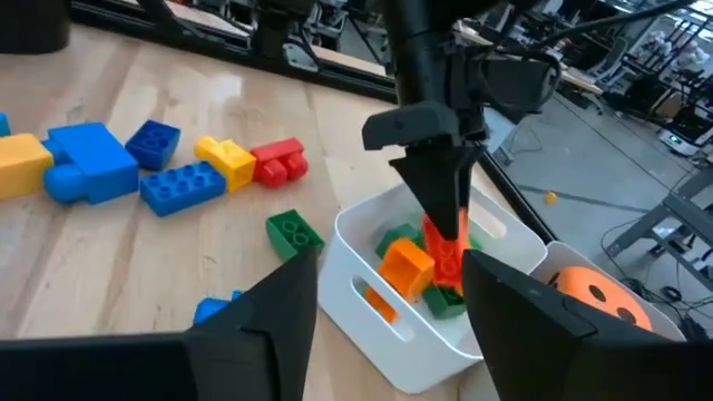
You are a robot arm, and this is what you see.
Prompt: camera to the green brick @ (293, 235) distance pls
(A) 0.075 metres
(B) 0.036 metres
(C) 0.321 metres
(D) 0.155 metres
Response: (C) 0.321 metres

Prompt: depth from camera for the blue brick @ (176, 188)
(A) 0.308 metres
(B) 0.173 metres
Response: (A) 0.308 metres

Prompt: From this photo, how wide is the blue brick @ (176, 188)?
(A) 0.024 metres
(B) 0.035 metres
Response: (B) 0.035 metres

